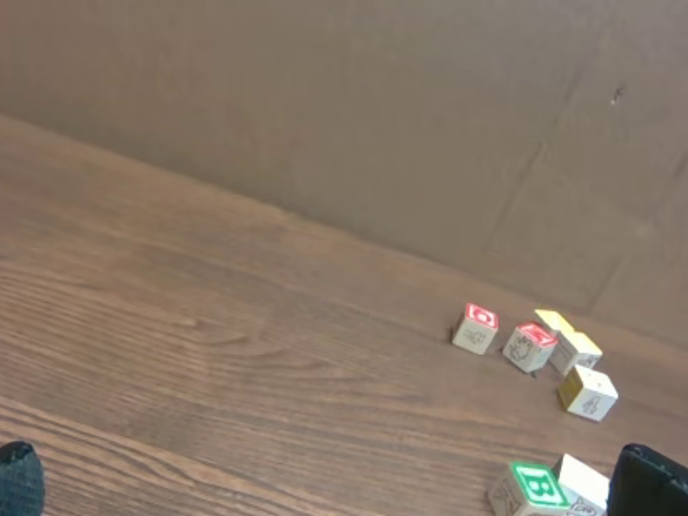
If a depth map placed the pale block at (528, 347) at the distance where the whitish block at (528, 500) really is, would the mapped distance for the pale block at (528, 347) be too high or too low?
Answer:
too low
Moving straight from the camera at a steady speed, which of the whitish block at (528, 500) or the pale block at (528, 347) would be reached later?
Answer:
the pale block
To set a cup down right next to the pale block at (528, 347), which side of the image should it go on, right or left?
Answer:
right
